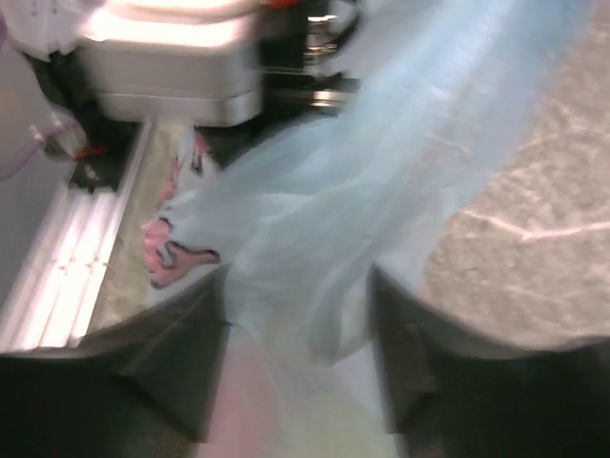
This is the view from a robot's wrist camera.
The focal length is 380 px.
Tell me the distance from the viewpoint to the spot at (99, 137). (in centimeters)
Around 48.7 cm
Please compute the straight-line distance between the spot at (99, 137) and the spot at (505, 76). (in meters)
Around 0.560 m
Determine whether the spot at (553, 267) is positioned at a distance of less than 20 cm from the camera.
Nope
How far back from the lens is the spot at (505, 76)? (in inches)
Around 20.5 in
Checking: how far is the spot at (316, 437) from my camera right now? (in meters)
Around 0.301 m
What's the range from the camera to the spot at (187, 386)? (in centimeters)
Around 9.5 cm
